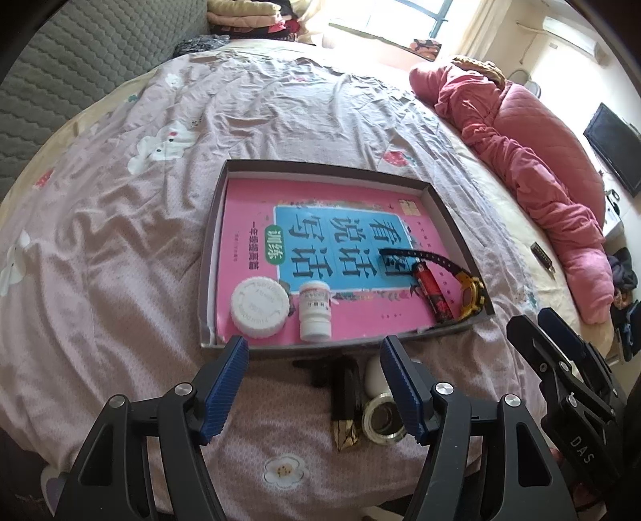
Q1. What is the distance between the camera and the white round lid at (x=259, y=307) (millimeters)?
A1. 196 mm.

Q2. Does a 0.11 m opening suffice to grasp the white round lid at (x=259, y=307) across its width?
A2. Yes.

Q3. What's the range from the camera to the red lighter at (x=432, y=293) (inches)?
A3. 10.0 in.

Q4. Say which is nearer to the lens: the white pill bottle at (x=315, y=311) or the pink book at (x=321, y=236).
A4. The white pill bottle.

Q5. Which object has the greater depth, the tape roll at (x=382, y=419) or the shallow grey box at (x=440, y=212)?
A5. The shallow grey box.

